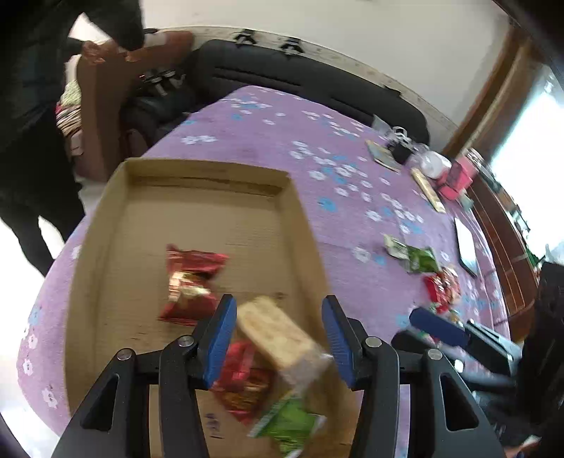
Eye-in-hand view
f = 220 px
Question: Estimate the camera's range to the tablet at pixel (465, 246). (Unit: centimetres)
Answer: 37.0 centimetres

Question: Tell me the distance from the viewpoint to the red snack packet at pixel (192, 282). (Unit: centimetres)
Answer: 14.6 centimetres

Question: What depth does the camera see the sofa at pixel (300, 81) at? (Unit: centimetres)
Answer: 112.1 centimetres

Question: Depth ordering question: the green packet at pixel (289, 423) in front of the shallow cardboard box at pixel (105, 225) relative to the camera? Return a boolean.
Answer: true

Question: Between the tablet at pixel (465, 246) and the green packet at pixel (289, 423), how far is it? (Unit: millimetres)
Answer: 516 millimetres

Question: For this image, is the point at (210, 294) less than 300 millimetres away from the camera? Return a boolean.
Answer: true

